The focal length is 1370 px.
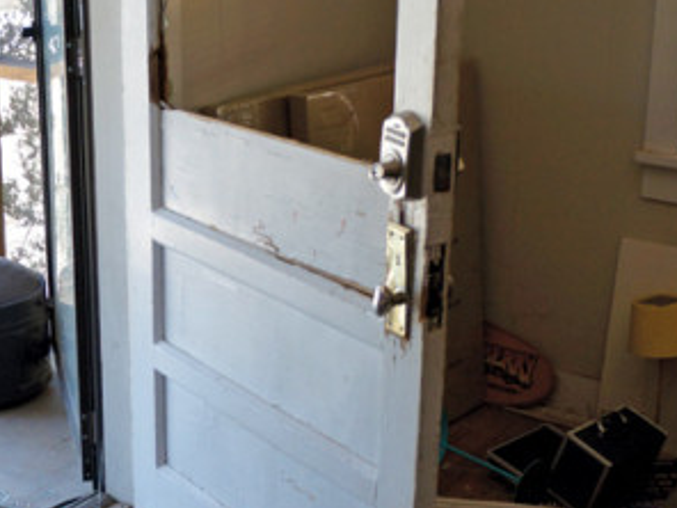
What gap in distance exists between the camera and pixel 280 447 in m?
2.58

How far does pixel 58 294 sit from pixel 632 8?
156cm

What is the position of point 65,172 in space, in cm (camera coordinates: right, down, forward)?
(-65, -20, 323)

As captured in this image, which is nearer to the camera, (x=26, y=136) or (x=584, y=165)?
(x=584, y=165)

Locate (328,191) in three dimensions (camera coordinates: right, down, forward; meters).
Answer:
(-0.02, -0.11, 2.32)

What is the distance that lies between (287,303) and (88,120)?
2.28 feet

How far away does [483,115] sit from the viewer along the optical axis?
366cm

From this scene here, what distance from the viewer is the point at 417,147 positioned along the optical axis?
6.87 feet

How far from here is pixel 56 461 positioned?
3388 millimetres

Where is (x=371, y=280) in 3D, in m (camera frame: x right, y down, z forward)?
(0.05, 0.04, 2.27)

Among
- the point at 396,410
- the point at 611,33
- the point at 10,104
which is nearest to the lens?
the point at 396,410

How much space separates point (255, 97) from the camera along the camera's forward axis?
2758 mm

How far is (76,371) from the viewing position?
3169 mm

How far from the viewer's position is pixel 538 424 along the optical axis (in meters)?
3.67

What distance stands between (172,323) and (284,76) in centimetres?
56

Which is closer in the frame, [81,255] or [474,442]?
[81,255]

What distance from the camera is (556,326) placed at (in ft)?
12.1

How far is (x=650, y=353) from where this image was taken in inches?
133

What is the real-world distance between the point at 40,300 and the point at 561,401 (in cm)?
141

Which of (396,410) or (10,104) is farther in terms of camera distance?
(10,104)

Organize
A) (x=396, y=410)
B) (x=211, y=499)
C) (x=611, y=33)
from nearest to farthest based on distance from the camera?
(x=396, y=410) → (x=211, y=499) → (x=611, y=33)

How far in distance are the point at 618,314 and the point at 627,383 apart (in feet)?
0.58

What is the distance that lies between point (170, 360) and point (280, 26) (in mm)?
721
